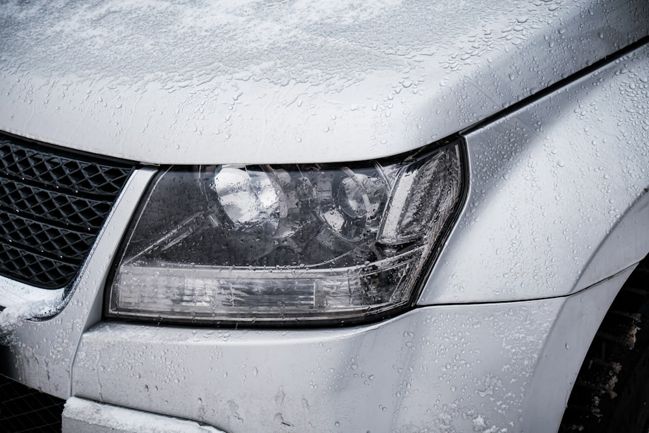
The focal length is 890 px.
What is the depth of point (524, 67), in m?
1.21
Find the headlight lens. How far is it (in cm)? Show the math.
Pixel: (286, 241)
Endpoints: (115, 269), (455, 207)
Apparent size = √((455 − 115)² + (269 − 207)²) = 346 px
Physical size ≈ 46.0 cm
Depth = focal length × physical size ÷ apparent size = 890 × 46.0 ÷ 346 = 118.3 cm
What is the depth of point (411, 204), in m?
1.18
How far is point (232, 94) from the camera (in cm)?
121.5
